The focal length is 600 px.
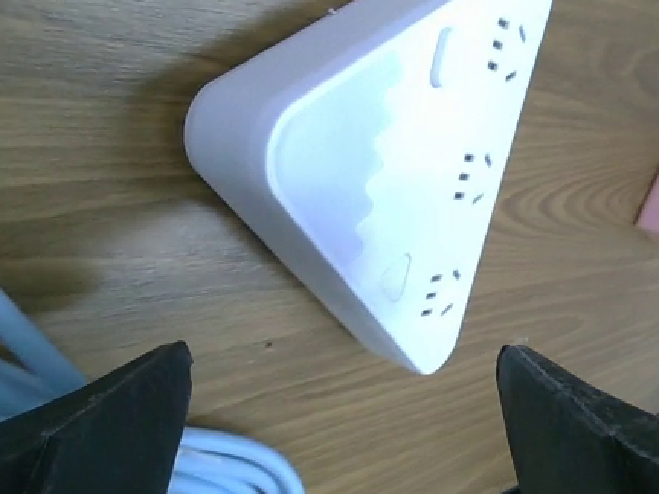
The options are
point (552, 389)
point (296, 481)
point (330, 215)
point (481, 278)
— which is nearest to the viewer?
point (552, 389)

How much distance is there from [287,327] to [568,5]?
179mm

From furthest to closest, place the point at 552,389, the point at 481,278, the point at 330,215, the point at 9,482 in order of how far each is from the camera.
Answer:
1. the point at 481,278
2. the point at 330,215
3. the point at 552,389
4. the point at 9,482

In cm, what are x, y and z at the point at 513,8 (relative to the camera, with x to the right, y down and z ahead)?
(5.6, -7.3, 18.4)

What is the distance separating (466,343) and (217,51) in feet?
0.590

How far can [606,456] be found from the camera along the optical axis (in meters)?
0.082

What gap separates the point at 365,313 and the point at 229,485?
0.083 metres

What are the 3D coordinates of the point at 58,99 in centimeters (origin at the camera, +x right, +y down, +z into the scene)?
(-6.6, -3.6, 15.3)

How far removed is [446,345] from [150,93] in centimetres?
13.4

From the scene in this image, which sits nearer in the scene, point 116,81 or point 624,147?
point 116,81

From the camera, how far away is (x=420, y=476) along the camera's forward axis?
0.297 metres

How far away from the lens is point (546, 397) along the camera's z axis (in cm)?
11.0

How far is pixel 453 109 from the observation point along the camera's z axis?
6.96 inches

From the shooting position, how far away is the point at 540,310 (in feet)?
1.038

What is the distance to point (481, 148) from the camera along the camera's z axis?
19.6 centimetres

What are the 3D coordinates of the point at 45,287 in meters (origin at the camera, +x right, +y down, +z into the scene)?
(-0.076, 0.011, 0.164)

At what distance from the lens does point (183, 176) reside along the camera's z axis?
0.177 meters

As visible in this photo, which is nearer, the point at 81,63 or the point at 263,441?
the point at 81,63

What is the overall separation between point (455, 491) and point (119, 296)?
23.3cm

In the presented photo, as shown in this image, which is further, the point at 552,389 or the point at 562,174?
the point at 562,174

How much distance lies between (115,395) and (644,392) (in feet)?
1.484

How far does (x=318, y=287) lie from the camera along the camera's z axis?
7.55 inches

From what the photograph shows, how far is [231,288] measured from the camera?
0.649ft
